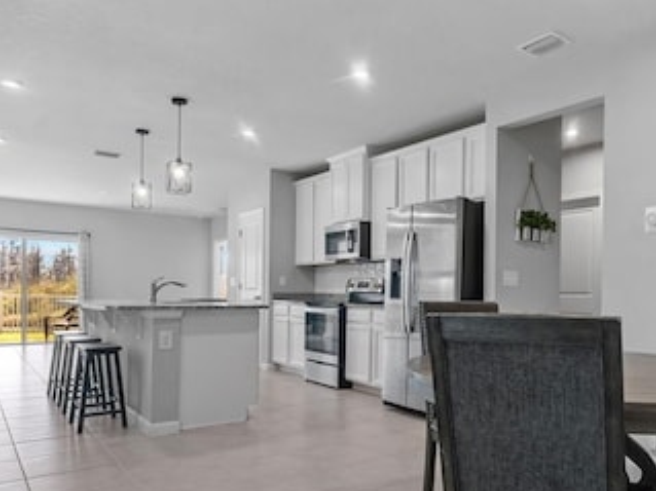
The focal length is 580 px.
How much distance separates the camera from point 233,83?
4.76 metres

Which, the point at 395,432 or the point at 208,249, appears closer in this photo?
the point at 395,432

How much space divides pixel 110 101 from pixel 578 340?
199 inches

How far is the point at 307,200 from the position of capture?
7.50 m

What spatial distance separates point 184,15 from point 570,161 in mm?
4099

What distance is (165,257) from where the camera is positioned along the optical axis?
1242 cm

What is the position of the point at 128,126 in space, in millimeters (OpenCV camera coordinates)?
(-1832, -1109, 6204)

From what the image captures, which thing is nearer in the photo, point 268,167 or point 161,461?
point 161,461

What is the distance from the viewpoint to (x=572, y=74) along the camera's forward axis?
3.77m

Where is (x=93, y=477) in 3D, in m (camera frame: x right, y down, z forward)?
(-1.21, 1.25, 3.26)

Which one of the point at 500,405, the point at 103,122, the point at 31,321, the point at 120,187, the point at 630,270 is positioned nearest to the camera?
the point at 500,405

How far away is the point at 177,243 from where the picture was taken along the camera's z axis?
12561mm

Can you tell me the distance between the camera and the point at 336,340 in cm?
608

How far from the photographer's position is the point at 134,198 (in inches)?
231

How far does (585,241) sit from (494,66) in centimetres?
271

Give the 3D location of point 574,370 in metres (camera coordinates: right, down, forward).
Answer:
(0.53, 0.27, 1.13)

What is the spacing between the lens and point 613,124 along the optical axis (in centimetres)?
344

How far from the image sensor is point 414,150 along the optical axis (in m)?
5.55

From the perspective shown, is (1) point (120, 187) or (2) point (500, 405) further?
(1) point (120, 187)

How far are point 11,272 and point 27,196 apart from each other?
4.85ft

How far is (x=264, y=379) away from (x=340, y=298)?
1314mm

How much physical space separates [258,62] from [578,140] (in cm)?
308

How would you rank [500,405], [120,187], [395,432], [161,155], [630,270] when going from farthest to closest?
[120,187] → [161,155] → [395,432] → [630,270] → [500,405]
